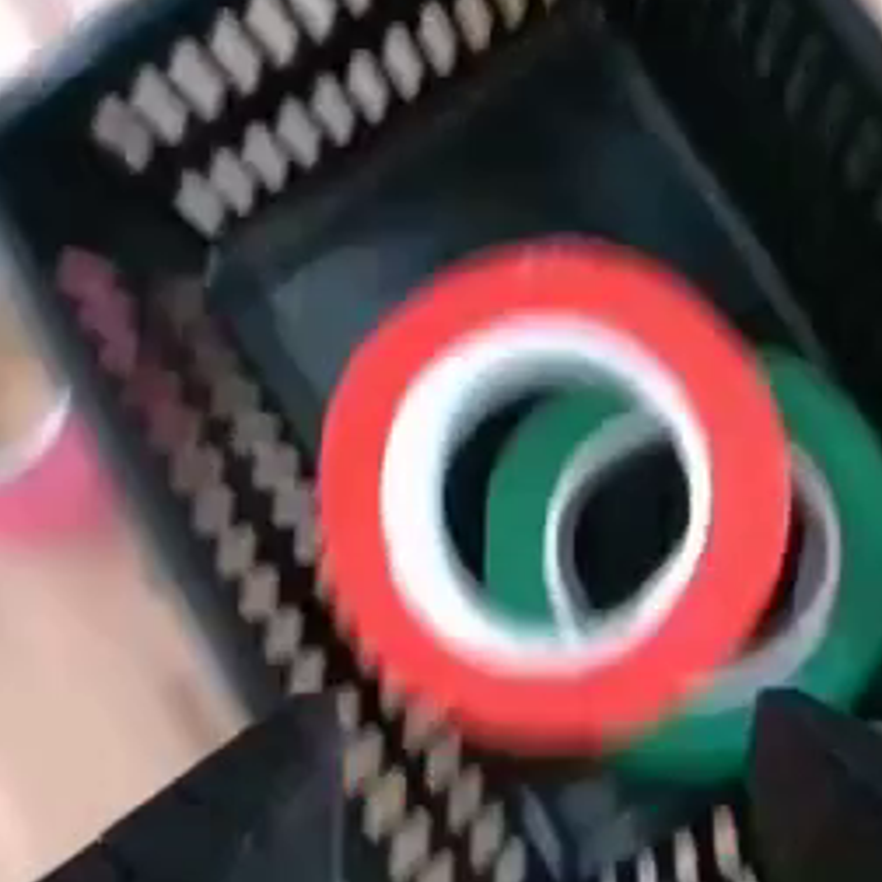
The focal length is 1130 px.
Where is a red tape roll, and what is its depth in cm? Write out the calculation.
Position in the image: (547, 313)
Edge pixels: (365, 650), (737, 336)
Size in pixels = √((737 − 365)² + (650 − 336)²) = 487 px
Physical size ≈ 6.3 cm
Depth = focal length × physical size ÷ size in pixels = 1130 × 6.3 ÷ 487 = 14.6 cm
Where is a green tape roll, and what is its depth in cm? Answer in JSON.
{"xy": [694, 747], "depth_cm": 16.4}
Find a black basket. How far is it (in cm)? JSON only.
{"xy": [400, 85], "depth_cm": 18.8}
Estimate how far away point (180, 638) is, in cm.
21.0
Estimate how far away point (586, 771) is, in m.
0.188
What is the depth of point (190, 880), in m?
0.068
